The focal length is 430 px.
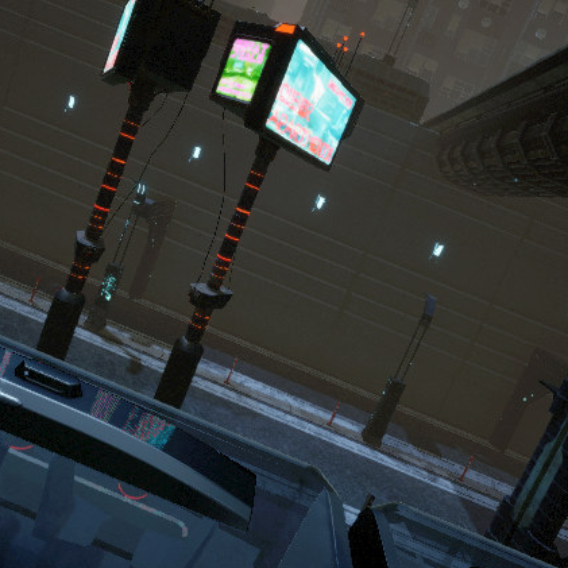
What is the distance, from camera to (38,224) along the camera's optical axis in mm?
19748

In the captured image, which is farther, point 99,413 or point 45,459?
point 45,459

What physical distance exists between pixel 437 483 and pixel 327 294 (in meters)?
8.22

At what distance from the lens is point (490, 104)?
13449 mm

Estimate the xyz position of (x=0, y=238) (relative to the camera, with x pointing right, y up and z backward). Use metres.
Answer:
(-13.61, 2.27, -20.00)

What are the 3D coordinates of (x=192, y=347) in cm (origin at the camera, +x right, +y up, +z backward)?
(-168, -110, -792)

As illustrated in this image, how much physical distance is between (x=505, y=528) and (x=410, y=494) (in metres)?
6.77

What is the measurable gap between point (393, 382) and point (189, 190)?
38.0ft

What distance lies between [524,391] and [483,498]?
20.1 ft

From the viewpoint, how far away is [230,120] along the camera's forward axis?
1845 centimetres

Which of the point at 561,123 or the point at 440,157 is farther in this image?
the point at 440,157

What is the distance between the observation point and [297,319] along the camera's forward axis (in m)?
20.4

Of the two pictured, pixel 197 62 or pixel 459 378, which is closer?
pixel 197 62

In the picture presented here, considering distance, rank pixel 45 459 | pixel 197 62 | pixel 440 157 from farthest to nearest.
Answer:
1. pixel 440 157
2. pixel 45 459
3. pixel 197 62

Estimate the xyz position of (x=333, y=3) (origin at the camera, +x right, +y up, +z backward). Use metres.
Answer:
(3.15, 17.83, -25.68)

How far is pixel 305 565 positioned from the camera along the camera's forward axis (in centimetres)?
424

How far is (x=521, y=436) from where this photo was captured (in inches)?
842

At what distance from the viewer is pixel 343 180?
61.8ft

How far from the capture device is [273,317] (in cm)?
2045

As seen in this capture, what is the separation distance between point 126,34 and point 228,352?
14.3m

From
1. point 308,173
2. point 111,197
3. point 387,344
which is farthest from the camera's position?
point 387,344

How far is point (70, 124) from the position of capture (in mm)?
18738

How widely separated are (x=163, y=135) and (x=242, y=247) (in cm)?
621
